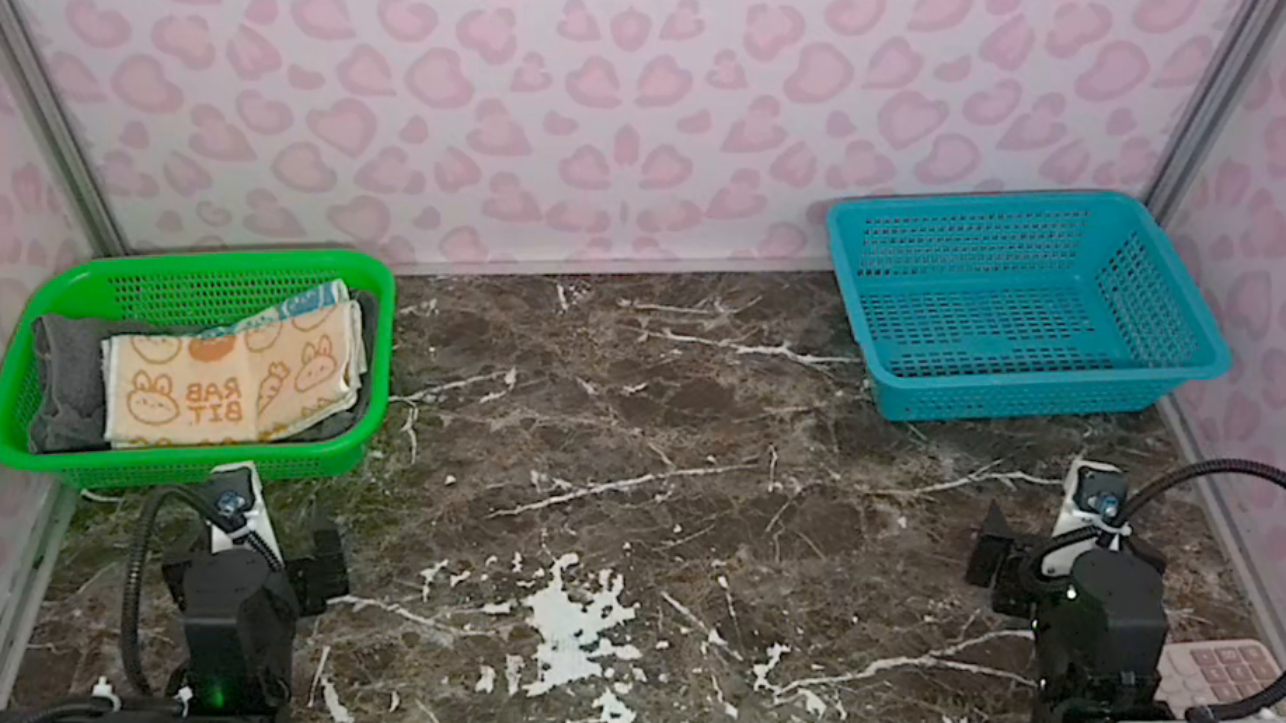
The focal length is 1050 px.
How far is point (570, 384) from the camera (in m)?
1.13
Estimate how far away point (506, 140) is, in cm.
113.7
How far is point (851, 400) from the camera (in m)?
1.11
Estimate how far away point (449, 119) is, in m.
1.11
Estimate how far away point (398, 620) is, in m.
0.95
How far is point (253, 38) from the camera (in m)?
1.03
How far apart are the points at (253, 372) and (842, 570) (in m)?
0.61
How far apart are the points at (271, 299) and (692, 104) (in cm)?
48.2
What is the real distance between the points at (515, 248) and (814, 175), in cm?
35.4
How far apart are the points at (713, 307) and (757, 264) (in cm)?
10.4
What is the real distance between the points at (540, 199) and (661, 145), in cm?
15.1
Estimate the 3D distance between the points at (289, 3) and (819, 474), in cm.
69.3
